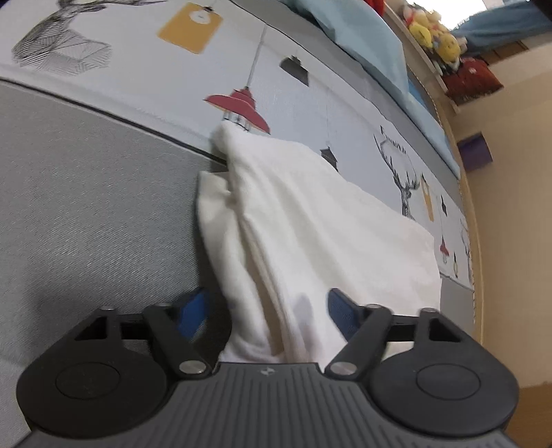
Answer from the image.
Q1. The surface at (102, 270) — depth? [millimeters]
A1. about 146 millimeters

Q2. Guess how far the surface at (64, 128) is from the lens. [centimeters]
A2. about 14.0 centimeters

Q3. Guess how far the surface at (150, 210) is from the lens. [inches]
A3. about 7.0 inches

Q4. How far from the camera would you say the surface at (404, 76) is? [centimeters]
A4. about 61.1 centimeters

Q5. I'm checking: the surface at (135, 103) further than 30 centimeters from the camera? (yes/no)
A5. no

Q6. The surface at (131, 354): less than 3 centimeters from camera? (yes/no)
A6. no

